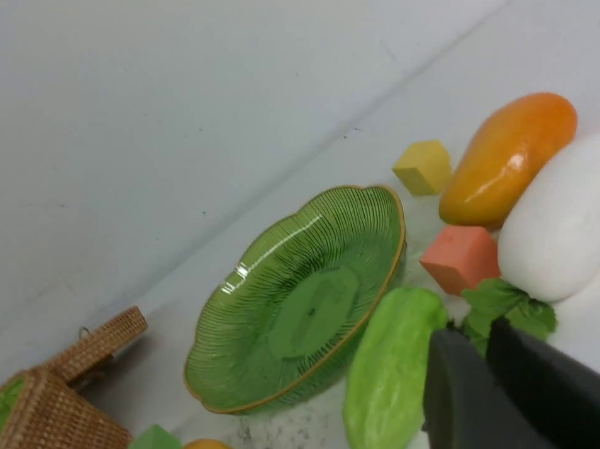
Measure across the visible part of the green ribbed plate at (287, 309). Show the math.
Physical size ≈ 23.8 cm
Opposite edges: (215, 412), (390, 189)
Size in pixels = √((390 - 215)² + (412 - 189)²) = 283 px
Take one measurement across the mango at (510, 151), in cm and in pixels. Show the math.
Physical size ≈ 11.8 cm
Opposite edges: (451, 224), (557, 95)
Size in pixels = √((557 - 451)² + (224 - 95)²) = 167 px
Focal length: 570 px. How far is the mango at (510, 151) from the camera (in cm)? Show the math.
Distance = focal length · physical size / size in pixels = 570 · 11.8 / 167 = 40.3 cm
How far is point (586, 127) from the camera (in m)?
0.430
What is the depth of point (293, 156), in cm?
81.6
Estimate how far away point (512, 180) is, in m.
0.396
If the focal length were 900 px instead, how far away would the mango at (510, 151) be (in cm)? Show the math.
Distance = focal length · physical size / size in pixels = 900 · 11.8 / 167 = 63.6 cm
